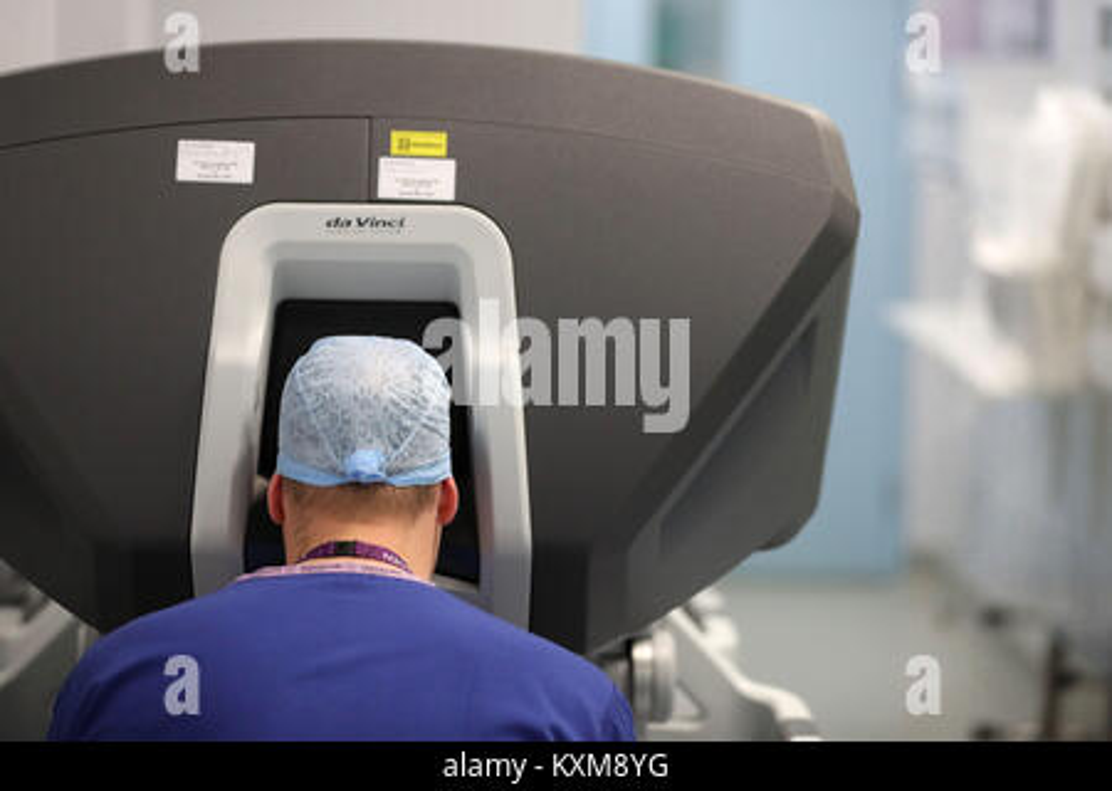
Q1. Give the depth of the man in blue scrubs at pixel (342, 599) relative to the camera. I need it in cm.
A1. Close to 235.0 cm.

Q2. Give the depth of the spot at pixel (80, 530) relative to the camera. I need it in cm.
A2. Close to 259.3 cm.

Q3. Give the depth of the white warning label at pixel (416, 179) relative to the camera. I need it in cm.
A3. Close to 262.1 cm.

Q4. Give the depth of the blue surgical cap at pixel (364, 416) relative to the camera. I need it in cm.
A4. Close to 246.2 cm.

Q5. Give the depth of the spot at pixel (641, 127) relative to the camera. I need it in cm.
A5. Close to 262.1 cm.

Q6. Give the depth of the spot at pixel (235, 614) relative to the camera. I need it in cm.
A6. Close to 232.7 cm.

